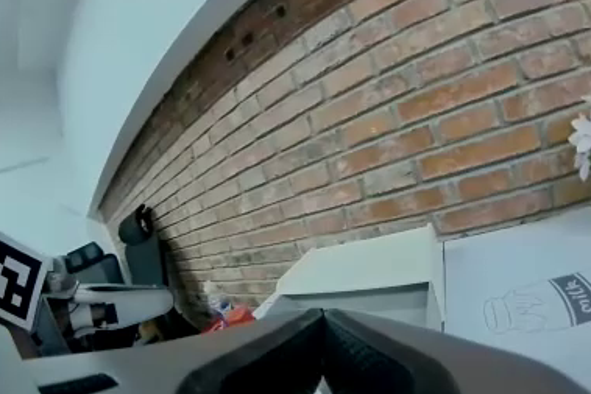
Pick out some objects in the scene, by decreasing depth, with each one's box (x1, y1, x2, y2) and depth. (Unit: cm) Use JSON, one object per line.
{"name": "black chair", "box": [117, 204, 200, 339], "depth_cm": 102.8}
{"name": "white box", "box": [257, 224, 446, 330], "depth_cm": 27.4}
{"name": "red plastic bag", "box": [203, 305, 256, 333], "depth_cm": 26.0}

